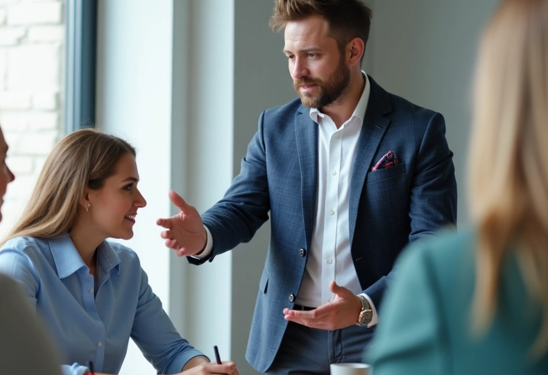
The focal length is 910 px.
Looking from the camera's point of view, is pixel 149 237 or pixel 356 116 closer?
pixel 356 116

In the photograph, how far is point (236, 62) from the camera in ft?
12.5

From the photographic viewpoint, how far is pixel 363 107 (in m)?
3.06

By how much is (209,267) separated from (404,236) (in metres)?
1.16

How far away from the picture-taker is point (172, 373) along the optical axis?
2.57m

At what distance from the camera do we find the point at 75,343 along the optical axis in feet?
7.78

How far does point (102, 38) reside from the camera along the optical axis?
392cm

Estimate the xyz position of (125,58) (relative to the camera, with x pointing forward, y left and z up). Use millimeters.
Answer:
(3858, 627, 545)

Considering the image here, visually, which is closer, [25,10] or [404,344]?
[404,344]

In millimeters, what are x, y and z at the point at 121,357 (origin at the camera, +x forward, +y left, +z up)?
(2531, 425, -473)

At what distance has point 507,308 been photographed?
0.89 metres

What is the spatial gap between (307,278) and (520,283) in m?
2.03

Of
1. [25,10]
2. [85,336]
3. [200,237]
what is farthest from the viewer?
[25,10]

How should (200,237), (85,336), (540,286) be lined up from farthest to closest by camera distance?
(200,237)
(85,336)
(540,286)

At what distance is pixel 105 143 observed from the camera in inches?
103

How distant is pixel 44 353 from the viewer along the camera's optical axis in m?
1.01

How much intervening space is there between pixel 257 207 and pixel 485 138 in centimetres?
217

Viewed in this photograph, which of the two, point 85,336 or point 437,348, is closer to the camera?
point 437,348

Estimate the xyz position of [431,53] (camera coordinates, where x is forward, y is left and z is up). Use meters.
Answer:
(4.83, -0.82, 0.70)

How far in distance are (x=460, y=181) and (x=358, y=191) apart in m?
2.09

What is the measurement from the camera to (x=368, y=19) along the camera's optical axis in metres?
3.26

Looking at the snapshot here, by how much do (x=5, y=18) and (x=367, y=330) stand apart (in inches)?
71.5

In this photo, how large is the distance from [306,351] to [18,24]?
1733 millimetres
